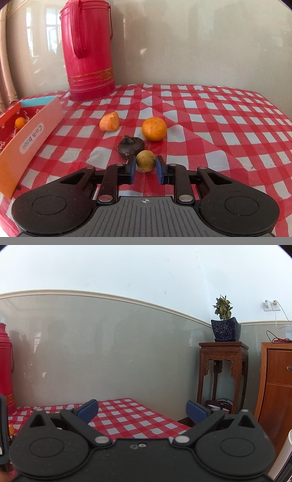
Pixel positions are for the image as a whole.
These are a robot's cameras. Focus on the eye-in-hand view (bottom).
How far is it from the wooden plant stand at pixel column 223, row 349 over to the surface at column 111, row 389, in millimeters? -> approximately 704 millimeters
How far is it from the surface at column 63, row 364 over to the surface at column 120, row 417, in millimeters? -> approximately 354 millimeters
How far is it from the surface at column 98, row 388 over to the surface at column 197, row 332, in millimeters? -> approximately 865 millimeters
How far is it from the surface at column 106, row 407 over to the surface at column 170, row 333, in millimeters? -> approximately 620 millimeters
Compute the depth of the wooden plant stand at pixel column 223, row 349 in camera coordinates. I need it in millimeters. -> approximately 738 millimeters
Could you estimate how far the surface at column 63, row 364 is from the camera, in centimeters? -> approximately 55.1 centimeters
